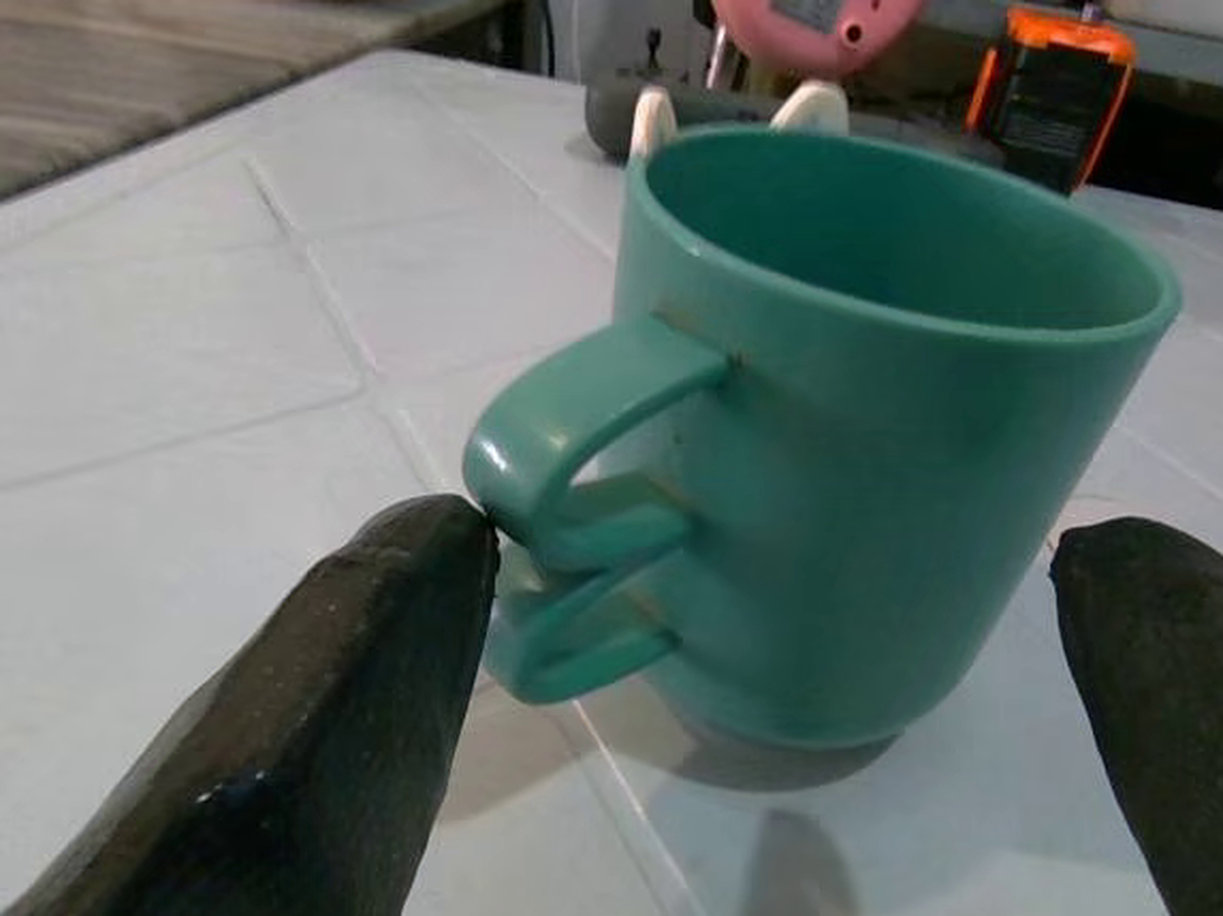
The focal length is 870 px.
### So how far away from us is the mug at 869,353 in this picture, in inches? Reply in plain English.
Seen from the camera, the mug at 869,353 lies at a depth of 3.8 inches.

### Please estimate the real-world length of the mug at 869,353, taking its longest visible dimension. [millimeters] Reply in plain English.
The longest measurement of the mug at 869,353 is around 110 millimeters.

